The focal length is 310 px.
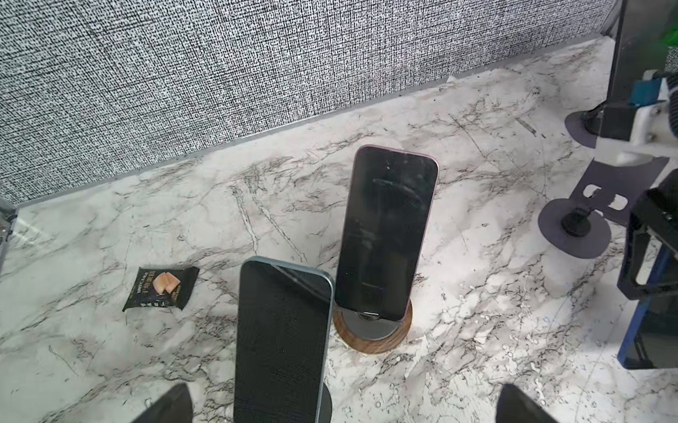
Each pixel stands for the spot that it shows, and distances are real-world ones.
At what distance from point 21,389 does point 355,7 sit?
0.624 metres

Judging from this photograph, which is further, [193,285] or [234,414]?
[193,285]

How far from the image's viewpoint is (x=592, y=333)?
0.325 meters

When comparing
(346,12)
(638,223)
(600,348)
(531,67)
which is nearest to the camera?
(638,223)

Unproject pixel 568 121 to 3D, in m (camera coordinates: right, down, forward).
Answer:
(0.366, -0.134, 0.497)

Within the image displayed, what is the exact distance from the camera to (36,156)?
46.7 centimetres

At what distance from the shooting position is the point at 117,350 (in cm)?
34.9

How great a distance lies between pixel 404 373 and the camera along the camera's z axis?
0.318 meters

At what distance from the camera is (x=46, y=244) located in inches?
17.03

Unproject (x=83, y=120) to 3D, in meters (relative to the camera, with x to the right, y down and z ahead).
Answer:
(-0.378, -0.125, 0.456)

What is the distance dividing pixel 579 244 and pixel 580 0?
489 mm

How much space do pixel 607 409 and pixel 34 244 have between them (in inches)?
28.35

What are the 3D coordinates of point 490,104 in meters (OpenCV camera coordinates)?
(0.256, -0.170, 0.529)

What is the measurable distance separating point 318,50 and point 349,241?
0.354 meters

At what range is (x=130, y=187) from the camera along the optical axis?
1.579 feet

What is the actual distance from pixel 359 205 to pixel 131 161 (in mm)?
449

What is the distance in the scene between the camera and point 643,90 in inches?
9.25

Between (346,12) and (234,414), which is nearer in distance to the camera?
(234,414)

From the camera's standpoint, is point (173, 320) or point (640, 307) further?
point (173, 320)

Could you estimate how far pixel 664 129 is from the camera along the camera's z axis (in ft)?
0.698

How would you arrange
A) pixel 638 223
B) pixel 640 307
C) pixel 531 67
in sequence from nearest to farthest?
pixel 638 223
pixel 640 307
pixel 531 67

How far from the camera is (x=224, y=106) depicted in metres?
0.511

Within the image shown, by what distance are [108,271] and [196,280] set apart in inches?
4.91
